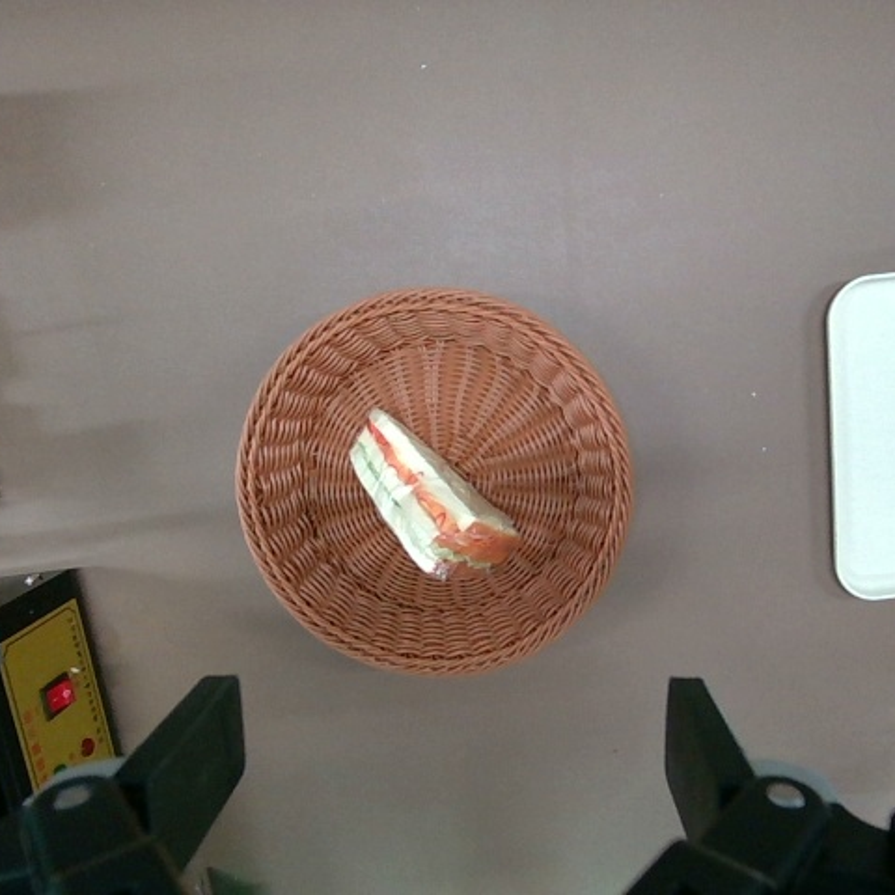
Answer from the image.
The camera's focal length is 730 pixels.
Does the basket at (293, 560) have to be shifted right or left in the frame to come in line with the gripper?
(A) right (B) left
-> (A)
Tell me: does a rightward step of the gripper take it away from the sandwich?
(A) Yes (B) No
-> (A)
